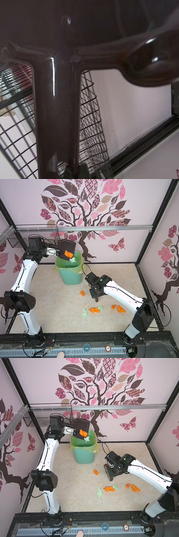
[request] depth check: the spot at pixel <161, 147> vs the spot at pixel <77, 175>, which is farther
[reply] The spot at pixel <161, 147>.
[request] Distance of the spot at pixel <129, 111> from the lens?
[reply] Approximately 43.3 cm.
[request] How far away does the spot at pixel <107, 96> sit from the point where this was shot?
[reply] Approximately 38.1 cm.
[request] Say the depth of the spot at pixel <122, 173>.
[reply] Approximately 43.1 cm.
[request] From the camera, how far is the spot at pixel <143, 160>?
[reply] Approximately 45.4 cm.
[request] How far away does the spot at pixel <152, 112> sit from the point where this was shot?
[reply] Approximately 48.2 cm.
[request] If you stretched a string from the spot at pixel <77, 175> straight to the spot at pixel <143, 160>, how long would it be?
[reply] Approximately 43.8 cm.
